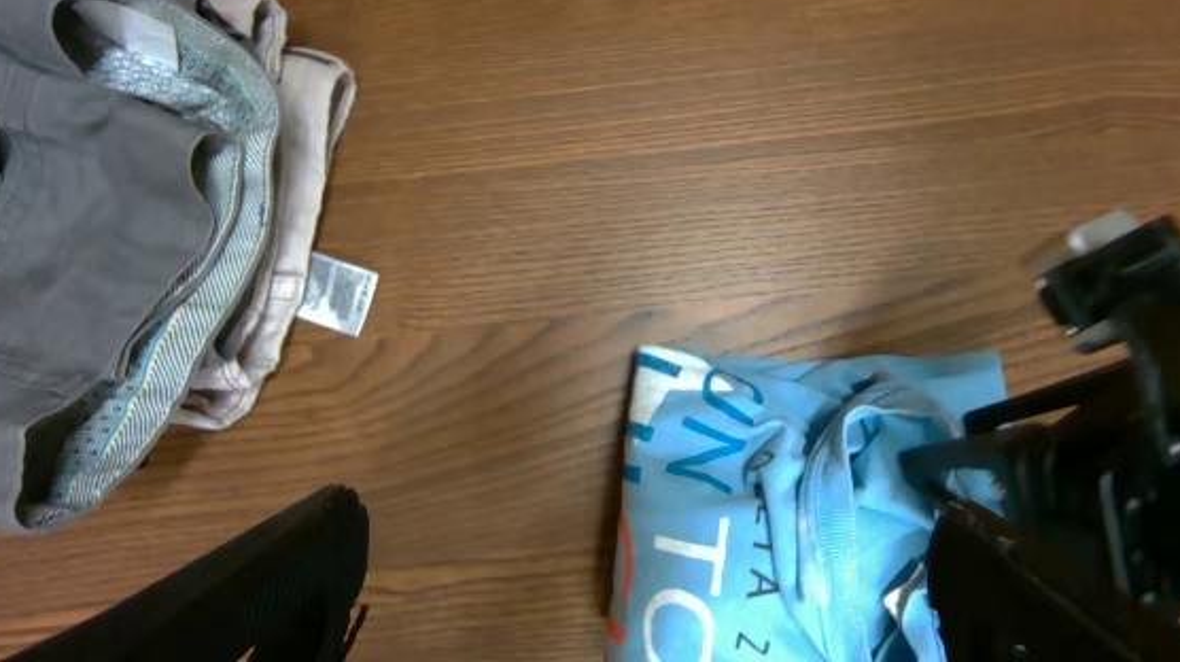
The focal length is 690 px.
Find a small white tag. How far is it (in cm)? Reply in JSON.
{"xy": [342, 283], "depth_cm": 37.7}
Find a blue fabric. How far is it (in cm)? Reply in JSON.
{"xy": [775, 523], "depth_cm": 30.6}
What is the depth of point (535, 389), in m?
0.379
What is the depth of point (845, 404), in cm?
34.3
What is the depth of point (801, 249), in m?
0.400
